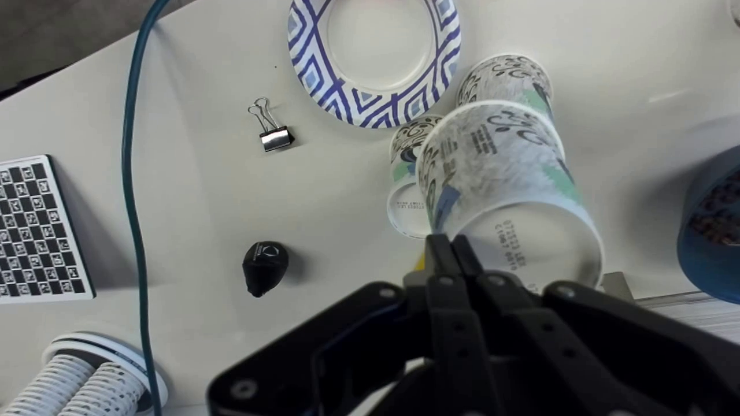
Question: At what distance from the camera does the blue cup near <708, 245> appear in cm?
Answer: Seen from the camera, the blue cup near <708, 245> lies at a depth of 45.0cm.

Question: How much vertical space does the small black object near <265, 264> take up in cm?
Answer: In this pose, the height of the small black object near <265, 264> is 5.6cm.

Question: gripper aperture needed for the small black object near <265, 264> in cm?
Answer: A grasp on the small black object near <265, 264> requires a jaw opening of about 5.4cm.

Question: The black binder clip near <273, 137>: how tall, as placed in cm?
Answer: In this pose, the height of the black binder clip near <273, 137> is 1.5cm.

